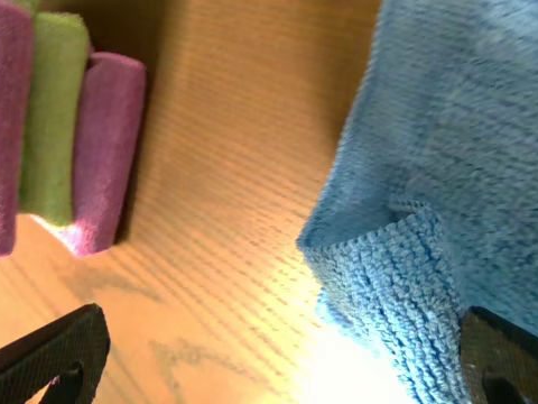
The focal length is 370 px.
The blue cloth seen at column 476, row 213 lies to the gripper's right.
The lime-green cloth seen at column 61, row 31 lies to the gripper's left.
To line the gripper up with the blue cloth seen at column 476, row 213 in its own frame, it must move 1.7 centimetres up.
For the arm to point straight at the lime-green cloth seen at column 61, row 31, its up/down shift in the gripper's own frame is 7.3 centimetres up.
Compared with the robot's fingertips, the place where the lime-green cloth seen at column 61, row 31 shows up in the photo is higher.
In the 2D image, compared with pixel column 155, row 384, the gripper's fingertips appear higher.
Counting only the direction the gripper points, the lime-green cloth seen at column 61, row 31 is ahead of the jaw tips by 13.0 centimetres.
